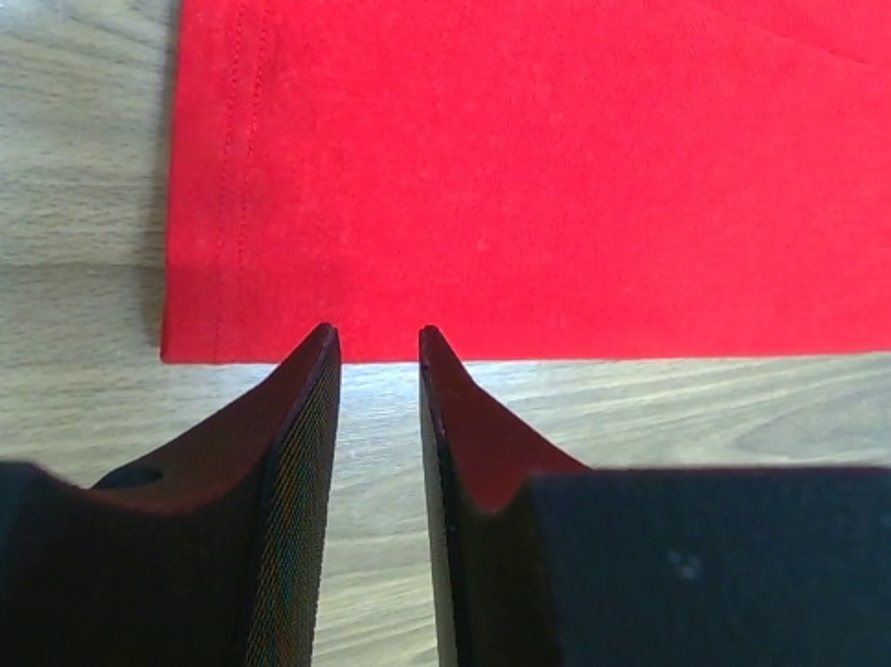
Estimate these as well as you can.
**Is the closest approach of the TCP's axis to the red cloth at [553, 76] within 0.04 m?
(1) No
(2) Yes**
1

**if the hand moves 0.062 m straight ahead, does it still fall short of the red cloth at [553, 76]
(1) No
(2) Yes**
2

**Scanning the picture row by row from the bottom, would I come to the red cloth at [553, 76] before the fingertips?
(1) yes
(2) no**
2

